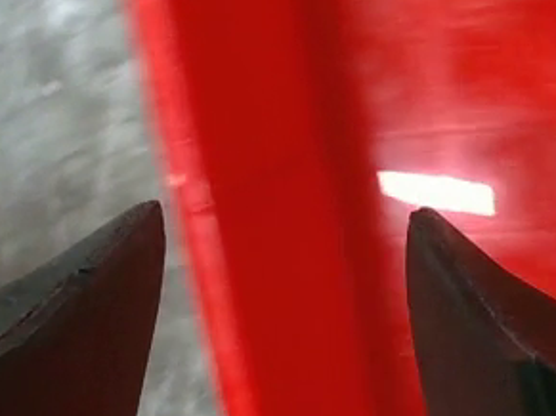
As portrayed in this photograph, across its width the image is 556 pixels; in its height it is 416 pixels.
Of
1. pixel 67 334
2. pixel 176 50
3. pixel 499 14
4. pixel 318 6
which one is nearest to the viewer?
pixel 67 334

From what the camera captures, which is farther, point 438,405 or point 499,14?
point 499,14

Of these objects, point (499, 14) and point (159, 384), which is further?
point (159, 384)

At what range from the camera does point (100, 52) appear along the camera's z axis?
1.037 feet

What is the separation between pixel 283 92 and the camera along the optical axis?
25.9 centimetres

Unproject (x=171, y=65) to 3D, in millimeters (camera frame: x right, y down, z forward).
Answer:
(-31, -41, 214)

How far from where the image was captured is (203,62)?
22.2 centimetres

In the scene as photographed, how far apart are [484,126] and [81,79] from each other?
0.569 feet

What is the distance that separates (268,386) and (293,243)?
0.048 m

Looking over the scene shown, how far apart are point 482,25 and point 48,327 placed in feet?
0.640

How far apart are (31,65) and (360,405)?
0.663ft

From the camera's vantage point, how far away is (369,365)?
0.996ft

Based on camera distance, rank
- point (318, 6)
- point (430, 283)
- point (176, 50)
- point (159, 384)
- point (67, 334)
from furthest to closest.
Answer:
point (159, 384)
point (318, 6)
point (176, 50)
point (430, 283)
point (67, 334)

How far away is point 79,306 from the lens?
0.102 metres

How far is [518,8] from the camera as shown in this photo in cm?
23.8

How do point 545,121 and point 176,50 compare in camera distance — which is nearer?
point 176,50

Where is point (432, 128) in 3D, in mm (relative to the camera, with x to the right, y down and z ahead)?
(55, -28, 263)

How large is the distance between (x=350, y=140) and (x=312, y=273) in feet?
0.166

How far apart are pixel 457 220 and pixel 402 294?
0.038 metres

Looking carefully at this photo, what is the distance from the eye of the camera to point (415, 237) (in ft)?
0.456

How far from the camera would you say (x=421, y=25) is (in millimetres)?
252

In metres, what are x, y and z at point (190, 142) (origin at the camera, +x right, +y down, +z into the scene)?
(-0.025, -0.019, 0.219)

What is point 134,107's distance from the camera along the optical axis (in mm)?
318
